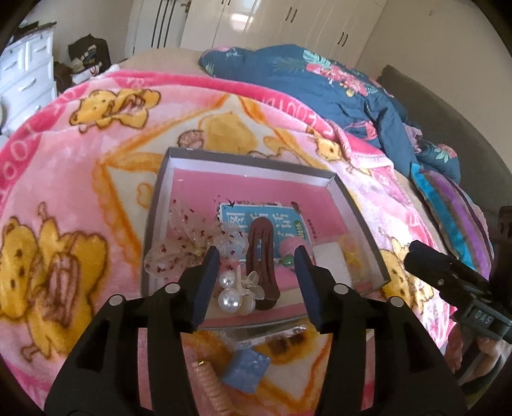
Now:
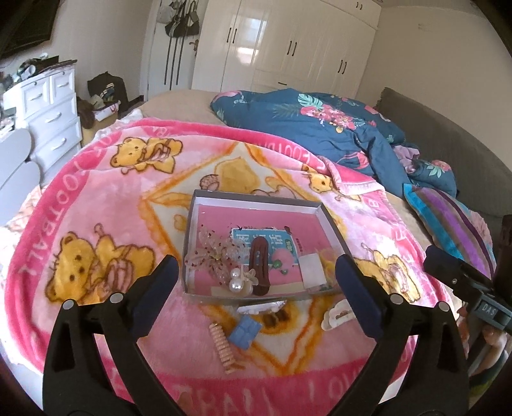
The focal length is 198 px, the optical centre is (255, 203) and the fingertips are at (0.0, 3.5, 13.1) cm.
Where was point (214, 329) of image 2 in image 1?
[201, 369]
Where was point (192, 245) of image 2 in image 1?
[161, 232]
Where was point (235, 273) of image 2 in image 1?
[228, 279]
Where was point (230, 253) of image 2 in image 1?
[219, 245]
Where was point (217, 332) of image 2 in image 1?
[206, 374]
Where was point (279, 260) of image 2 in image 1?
[292, 255]
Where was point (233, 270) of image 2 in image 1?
[224, 274]
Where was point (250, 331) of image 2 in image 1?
[254, 372]
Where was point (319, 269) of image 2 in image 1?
[342, 264]
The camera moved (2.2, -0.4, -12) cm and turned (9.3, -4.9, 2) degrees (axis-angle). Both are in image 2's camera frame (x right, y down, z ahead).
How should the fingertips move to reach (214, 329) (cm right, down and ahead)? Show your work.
In image 1: (201, 369)
Lens distortion: too large to triangulate
Estimated depth ~ 21.8 cm
Right of the camera ~ -5.4 cm
Down from the camera ~ 16.6 cm
From the fingertips = (right, down, depth) - fingertips = (-5.4, 16.6, 21.8) - (0.0, 3.5, 13.1) = (-5.4, 13.1, 8.7) cm
Between the fingers? no
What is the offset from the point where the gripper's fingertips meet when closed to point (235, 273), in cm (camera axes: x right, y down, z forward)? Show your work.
In image 1: (228, 279)
Lens distortion: small
Corrected for the turn = (228, 279) rotated by (-9.3, 4.9, -2) degrees = (247, 319)
Parallax in y = 319 - 273 = 46 px
Pixels from centre = 319 - 203 = 116 px
Depth = (focal length * move down - pixels from centre * move ahead) / parallax = (198 * (-0.4) - 116 * (-12)) / 46 = (-79.2 - (-1392)) / 46 = 1312.8 / 46 = 28.5 cm
Right of the camera ~ -3.1 cm
Down from the camera ~ 10.5 cm
From the fingertips = (right, down, depth) - fingertips = (-3.1, 10.5, 28.5) - (0.0, 3.5, 13.1) = (-3.1, 7.0, 15.4) cm
Between the fingers? no
